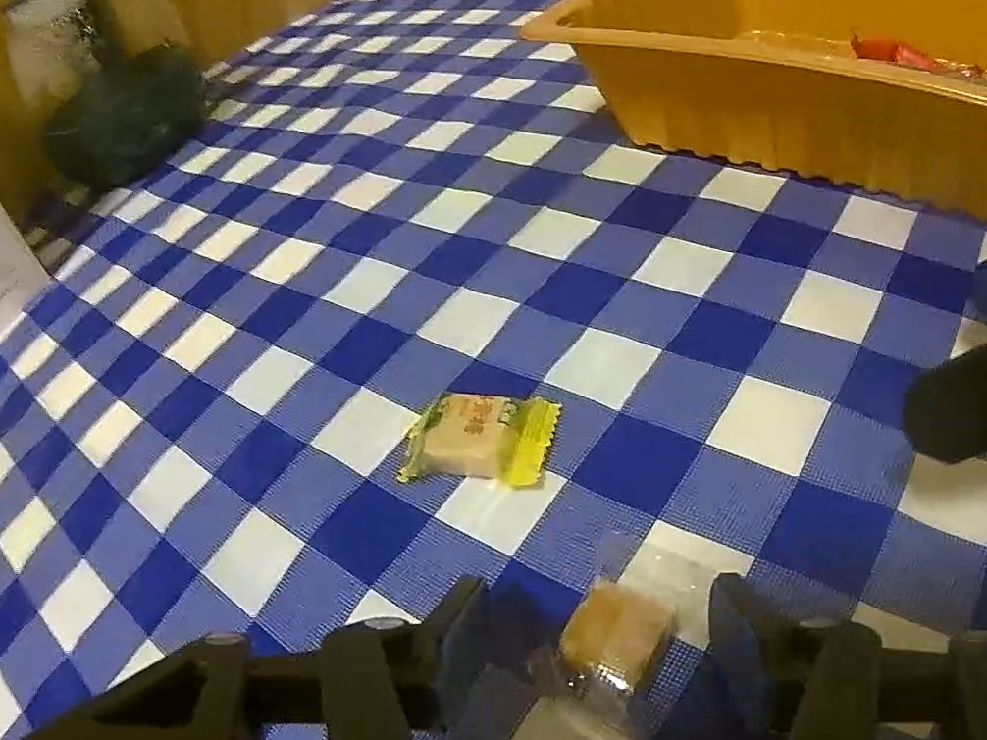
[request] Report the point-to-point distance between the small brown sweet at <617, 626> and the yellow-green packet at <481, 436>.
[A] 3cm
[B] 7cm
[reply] B
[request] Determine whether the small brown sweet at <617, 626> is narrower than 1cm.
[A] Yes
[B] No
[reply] B
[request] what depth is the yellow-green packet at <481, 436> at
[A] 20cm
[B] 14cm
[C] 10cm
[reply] A
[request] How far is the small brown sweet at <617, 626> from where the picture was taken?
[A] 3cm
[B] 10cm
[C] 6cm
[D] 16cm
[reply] D
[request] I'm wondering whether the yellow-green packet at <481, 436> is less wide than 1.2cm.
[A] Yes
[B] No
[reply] B
